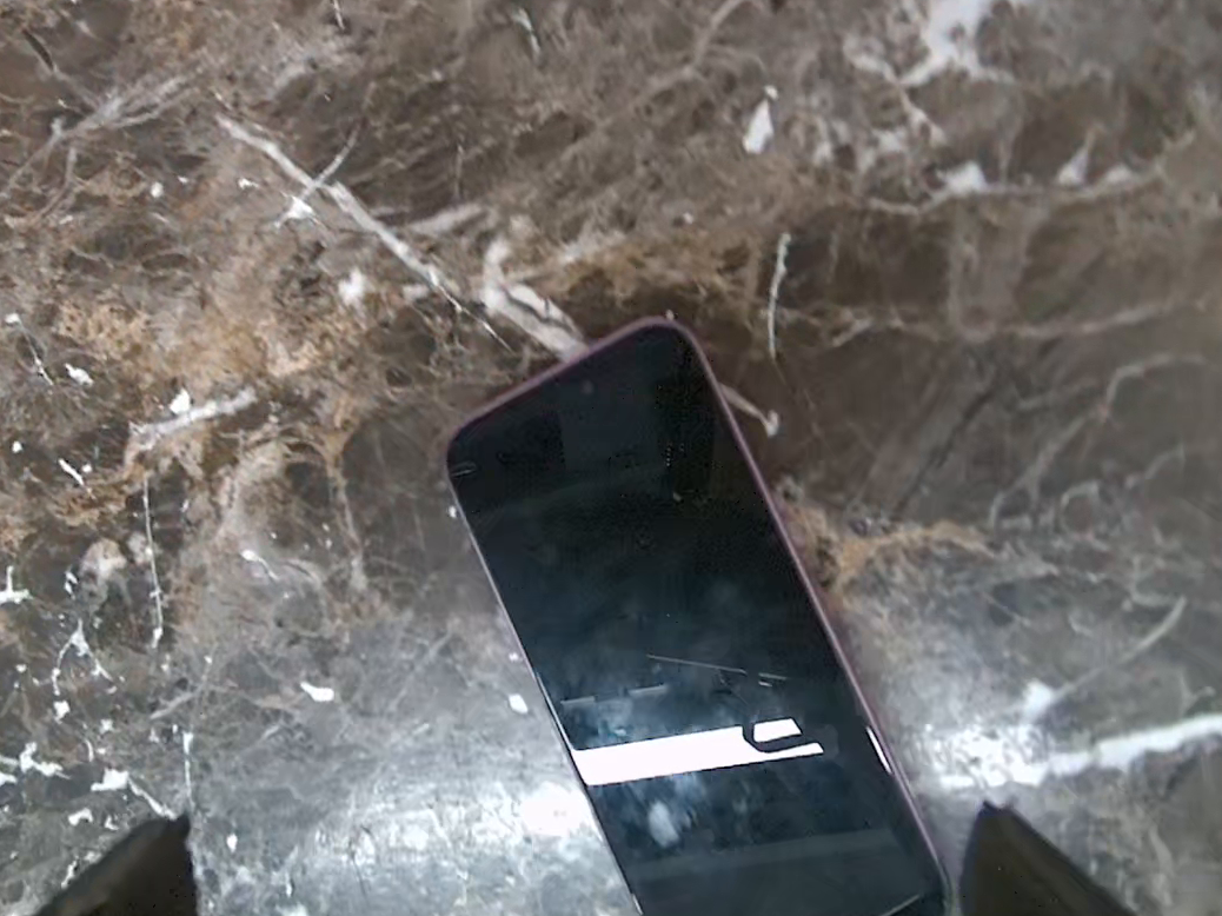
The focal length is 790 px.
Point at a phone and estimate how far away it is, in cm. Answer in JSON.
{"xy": [756, 817], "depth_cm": 18.5}
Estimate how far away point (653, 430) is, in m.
0.188
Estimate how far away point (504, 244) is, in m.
0.206
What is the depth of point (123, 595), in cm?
23.0
